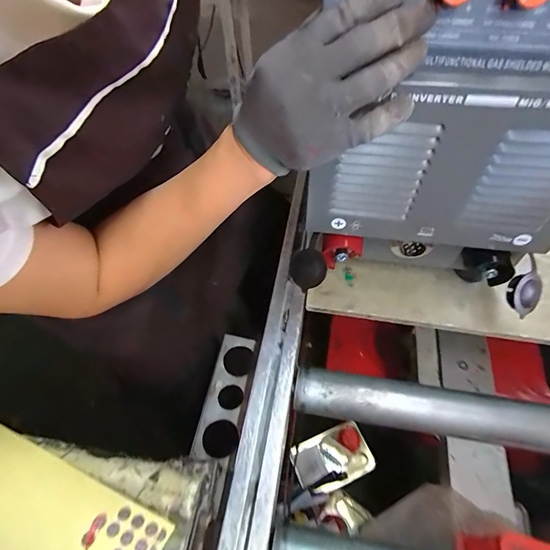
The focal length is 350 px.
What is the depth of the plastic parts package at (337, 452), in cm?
74.5
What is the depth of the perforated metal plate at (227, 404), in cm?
40.8
